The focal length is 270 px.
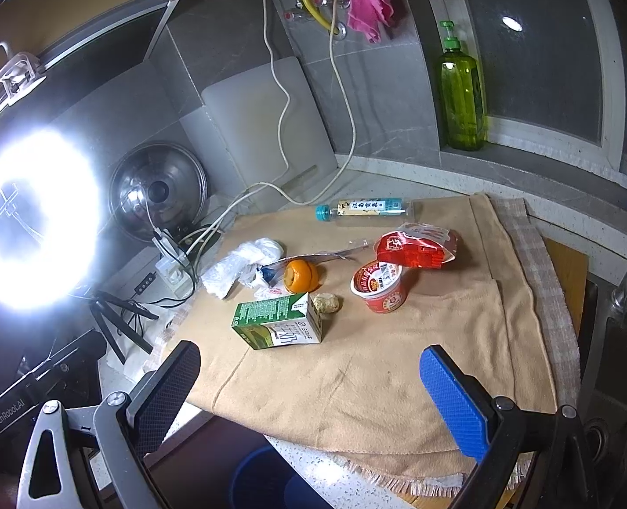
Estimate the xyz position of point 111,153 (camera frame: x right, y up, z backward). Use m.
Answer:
(-0.553, 0.287, -0.554)

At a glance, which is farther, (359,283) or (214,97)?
(214,97)

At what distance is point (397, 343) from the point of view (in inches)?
11.80

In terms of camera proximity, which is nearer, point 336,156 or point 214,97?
point 214,97

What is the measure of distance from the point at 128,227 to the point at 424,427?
0.791 meters

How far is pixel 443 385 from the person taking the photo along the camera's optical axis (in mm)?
83

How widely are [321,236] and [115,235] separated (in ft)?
1.940

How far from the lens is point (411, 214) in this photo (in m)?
0.460

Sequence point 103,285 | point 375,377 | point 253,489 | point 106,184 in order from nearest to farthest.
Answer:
point 375,377 → point 253,489 → point 106,184 → point 103,285

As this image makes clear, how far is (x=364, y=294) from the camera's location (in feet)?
1.072

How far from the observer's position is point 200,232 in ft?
2.286

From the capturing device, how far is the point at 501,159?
16.70 inches

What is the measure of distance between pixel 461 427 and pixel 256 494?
2.224ft

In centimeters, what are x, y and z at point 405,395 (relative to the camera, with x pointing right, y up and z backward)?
(9.9, -14.8, -24.7)

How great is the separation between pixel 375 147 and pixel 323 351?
1.686 feet

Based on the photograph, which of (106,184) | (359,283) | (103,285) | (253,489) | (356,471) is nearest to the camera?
(356,471)

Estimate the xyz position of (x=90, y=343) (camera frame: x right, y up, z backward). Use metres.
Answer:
(-0.138, -0.054, -0.118)

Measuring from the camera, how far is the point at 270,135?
0.599 meters

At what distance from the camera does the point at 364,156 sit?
2.220ft

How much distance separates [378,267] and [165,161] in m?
0.652

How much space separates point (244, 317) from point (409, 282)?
23.2 cm

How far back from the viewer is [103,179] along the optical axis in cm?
56.0

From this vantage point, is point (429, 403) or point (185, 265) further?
point (185, 265)
